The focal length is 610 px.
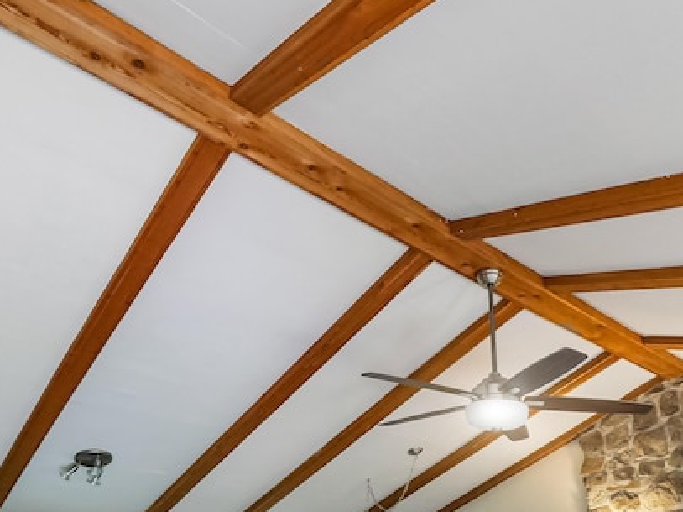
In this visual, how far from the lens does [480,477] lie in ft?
21.3

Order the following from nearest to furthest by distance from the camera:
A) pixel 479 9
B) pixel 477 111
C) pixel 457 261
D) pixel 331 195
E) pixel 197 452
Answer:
1. pixel 479 9
2. pixel 477 111
3. pixel 331 195
4. pixel 457 261
5. pixel 197 452

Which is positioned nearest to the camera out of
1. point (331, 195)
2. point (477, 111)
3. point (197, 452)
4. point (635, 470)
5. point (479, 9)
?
point (479, 9)

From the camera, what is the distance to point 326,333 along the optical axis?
3.80 meters

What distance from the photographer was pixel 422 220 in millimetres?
3098

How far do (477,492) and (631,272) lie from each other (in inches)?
165

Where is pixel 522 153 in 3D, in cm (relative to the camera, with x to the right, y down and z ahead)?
(75, -42, 242)

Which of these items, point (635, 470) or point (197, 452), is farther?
point (635, 470)

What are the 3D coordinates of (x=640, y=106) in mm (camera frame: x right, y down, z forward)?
(1028, -514, 1987)

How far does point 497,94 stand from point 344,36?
0.59 meters

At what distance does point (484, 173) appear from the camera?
265 cm

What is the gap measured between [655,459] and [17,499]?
5.35m

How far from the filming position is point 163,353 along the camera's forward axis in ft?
12.0

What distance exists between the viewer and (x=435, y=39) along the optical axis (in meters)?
1.93

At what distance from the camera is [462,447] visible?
5810mm

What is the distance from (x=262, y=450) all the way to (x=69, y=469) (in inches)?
53.0

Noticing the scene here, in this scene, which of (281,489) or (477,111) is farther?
(281,489)

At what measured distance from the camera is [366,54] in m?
2.06

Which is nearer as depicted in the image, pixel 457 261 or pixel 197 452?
pixel 457 261

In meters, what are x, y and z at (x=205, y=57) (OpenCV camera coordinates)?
(-0.51, -0.74, 2.29)

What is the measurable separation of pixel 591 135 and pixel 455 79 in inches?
23.0

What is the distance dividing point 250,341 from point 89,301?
3.18 ft

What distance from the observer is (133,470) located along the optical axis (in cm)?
474
